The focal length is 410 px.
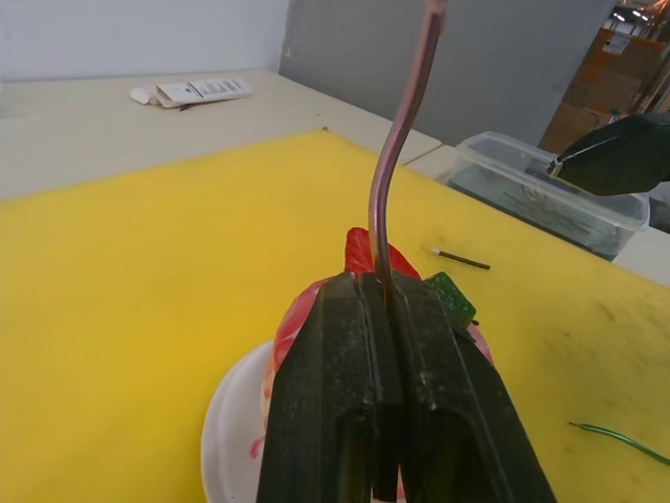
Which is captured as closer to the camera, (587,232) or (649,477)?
(649,477)

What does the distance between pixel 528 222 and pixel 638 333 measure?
6.67 inches

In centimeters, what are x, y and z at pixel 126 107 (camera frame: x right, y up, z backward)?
(-24.6, 16.9, -48.2)

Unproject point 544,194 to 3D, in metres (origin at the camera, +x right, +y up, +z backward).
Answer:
(0.215, 0.059, -0.425)

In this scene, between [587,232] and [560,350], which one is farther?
[587,232]

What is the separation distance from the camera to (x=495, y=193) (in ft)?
1.499

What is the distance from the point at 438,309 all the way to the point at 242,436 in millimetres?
119

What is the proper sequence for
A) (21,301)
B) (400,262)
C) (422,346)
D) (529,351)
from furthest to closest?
(529,351) → (21,301) → (400,262) → (422,346)

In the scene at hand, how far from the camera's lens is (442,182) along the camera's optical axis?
51.8cm

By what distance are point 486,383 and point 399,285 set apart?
0.024 m

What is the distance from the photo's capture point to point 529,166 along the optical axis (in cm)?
55.4

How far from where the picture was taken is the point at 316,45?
796mm

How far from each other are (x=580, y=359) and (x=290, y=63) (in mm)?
770

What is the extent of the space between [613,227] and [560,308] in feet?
0.501

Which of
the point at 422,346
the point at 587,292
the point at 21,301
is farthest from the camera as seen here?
the point at 587,292

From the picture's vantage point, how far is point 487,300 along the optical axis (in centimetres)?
29.8

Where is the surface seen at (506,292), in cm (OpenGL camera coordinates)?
(12.8, -3.1, -31.2)

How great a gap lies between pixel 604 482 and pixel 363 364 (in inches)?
8.09

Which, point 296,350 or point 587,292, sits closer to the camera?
point 296,350

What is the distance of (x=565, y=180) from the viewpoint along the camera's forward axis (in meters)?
0.141

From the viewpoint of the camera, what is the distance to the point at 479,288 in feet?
1.009

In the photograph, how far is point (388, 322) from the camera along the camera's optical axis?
7.1 centimetres

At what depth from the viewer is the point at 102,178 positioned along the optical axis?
313 millimetres
